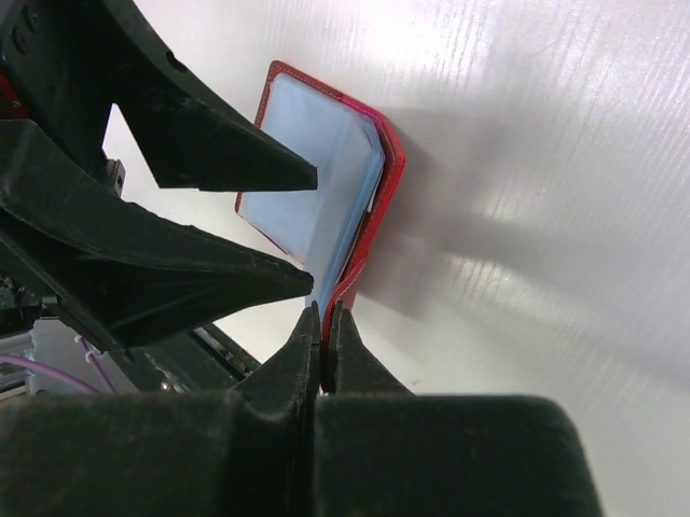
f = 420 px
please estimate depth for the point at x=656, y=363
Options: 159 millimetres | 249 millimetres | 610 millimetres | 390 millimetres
159 millimetres
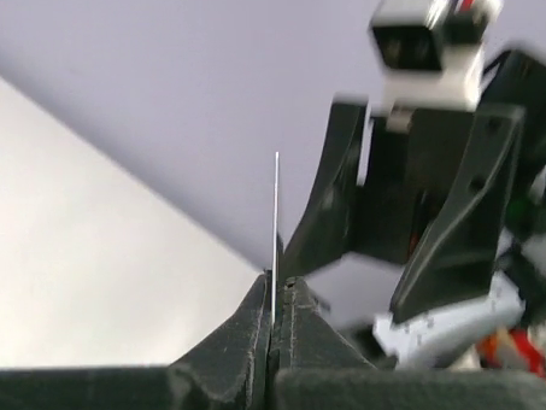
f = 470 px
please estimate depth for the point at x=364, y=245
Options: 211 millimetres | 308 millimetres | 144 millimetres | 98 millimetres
308 millimetres
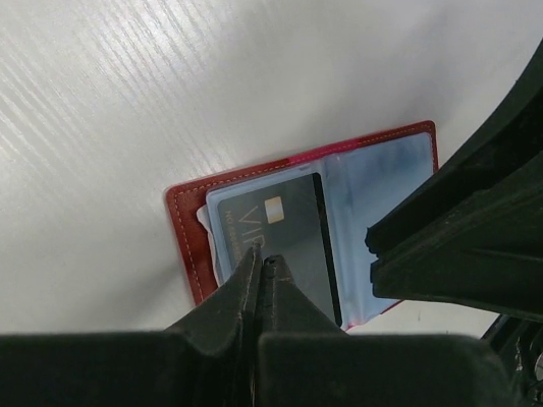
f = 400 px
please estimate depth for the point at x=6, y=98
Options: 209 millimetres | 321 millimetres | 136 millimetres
136 millimetres
